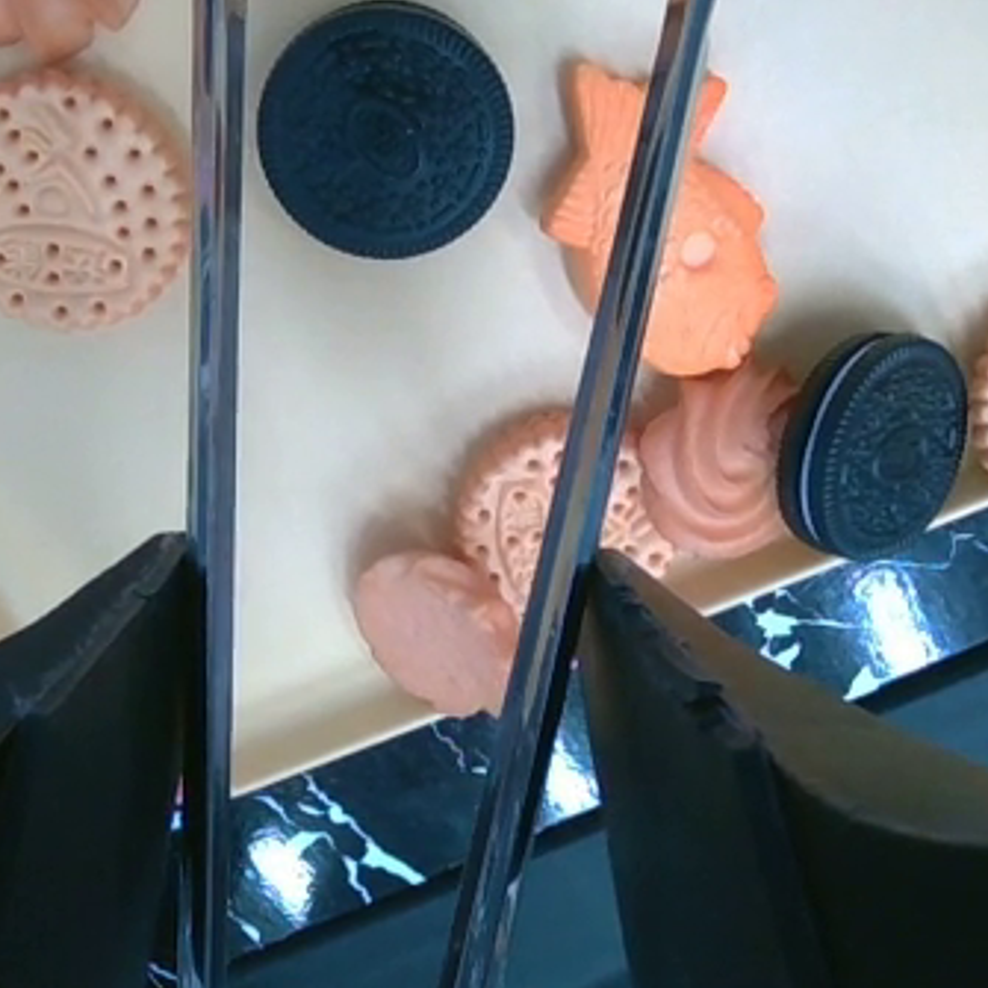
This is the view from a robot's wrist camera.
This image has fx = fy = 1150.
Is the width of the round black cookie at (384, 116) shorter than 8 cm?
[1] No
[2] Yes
2
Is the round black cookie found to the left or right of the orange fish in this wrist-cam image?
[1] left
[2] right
1
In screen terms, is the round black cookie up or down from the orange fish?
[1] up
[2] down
1
